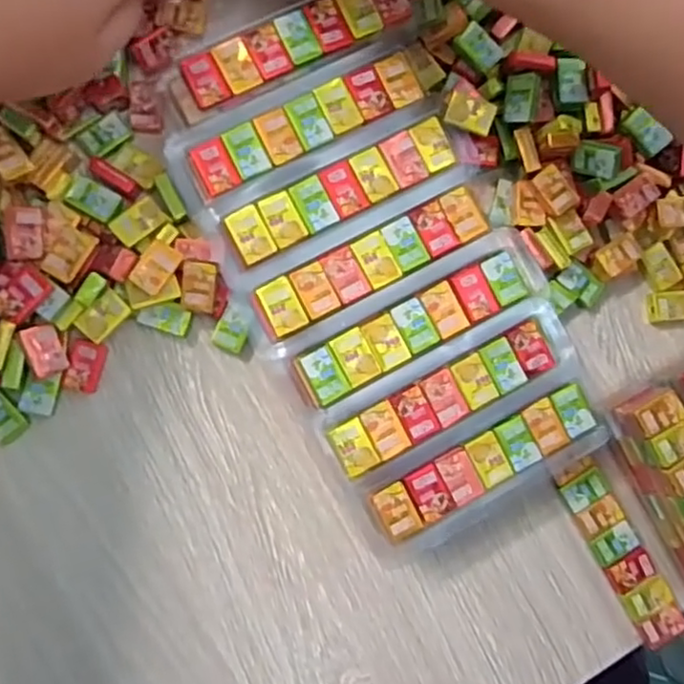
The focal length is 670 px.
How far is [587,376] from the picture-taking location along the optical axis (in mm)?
393

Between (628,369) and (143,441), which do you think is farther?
(628,369)

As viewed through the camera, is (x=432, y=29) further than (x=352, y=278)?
Yes

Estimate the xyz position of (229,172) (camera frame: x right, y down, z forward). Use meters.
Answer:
(-0.055, -0.083, 0.328)

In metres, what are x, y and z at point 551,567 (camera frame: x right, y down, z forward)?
(0.117, 0.126, 0.377)

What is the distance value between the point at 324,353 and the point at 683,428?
189 millimetres

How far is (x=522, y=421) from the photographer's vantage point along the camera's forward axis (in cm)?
33.6

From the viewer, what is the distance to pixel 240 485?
0.360 m

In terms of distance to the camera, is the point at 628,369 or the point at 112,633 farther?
the point at 628,369

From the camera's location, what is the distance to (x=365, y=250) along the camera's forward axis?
33.4 cm

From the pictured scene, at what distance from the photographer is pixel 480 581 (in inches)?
14.65

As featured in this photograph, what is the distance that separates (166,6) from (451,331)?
236 mm

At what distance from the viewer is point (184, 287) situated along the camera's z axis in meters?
0.345

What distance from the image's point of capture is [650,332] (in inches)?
15.69

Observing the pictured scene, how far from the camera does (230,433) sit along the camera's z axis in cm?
36.1

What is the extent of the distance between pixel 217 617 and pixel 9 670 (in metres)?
0.106

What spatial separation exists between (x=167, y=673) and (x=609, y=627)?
9.51 inches

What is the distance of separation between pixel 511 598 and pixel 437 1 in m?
0.327

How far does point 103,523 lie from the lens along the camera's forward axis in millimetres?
350

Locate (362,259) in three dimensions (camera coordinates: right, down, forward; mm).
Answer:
(10, -41, 333)

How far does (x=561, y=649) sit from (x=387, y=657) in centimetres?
9.8
